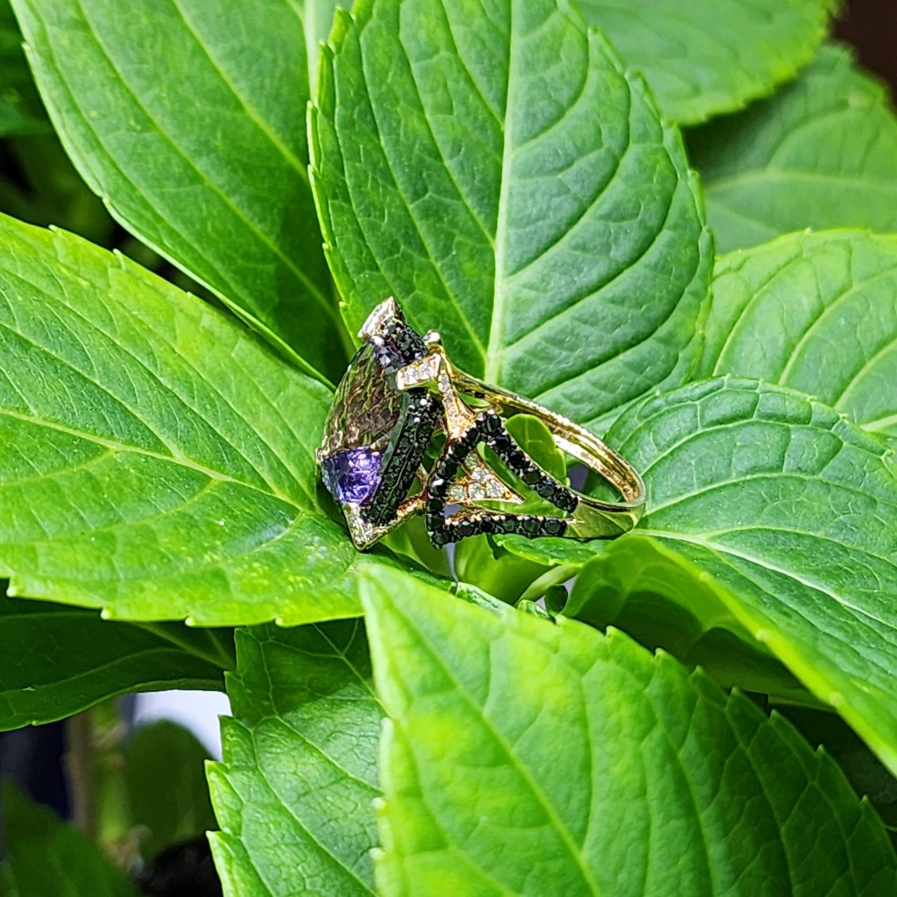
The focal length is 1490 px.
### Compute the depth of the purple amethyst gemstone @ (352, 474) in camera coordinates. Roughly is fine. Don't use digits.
Eleven centimetres

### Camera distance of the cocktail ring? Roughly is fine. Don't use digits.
Twelve centimetres

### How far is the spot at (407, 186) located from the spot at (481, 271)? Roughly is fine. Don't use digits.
One centimetre

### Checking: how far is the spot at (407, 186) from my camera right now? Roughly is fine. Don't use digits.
Twelve centimetres

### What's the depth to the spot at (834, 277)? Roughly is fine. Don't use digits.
Fourteen centimetres

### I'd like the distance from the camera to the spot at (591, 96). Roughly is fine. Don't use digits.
Twelve centimetres

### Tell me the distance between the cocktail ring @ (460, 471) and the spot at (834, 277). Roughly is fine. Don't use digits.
Four centimetres

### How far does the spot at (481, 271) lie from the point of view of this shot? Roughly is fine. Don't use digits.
Twelve centimetres

